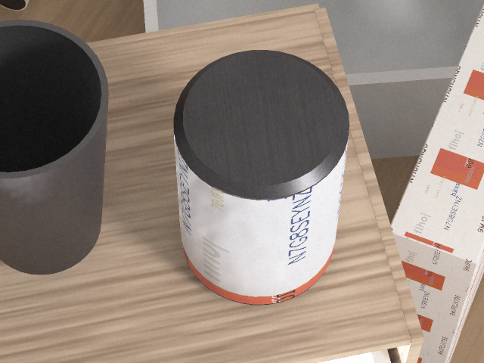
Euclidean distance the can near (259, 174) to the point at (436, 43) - 77.0 centimetres
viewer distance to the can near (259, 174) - 59.6 centimetres
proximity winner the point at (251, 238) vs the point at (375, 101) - the point at (251, 238)
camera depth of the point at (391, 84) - 117.7 centimetres
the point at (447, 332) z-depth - 96.8 centimetres
